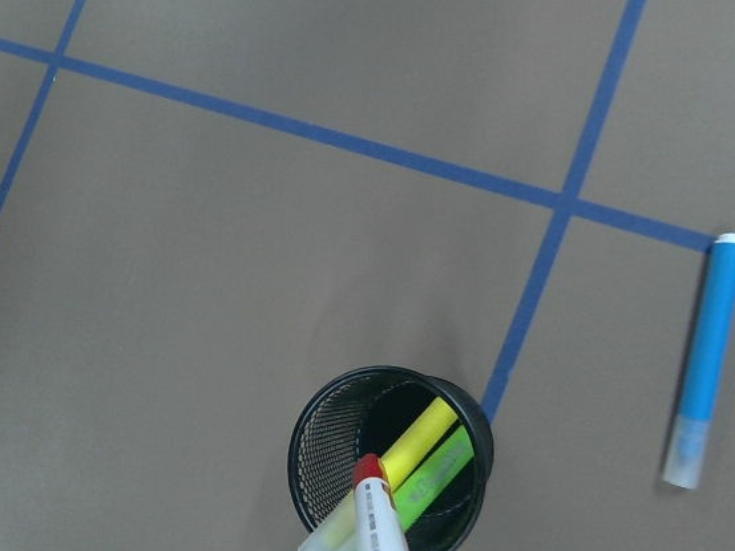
i need the depth for the spot at (108,523)
[m]
0.418

Which is the closer of the two, the spot at (578,295) or the spot at (112,398)?
spot at (578,295)

If you stretched a string from the spot at (578,295) straight to the spot at (108,523), how long would it be in m?
0.349

What's the camera depth reading for the spot at (402,167) in m?
0.414

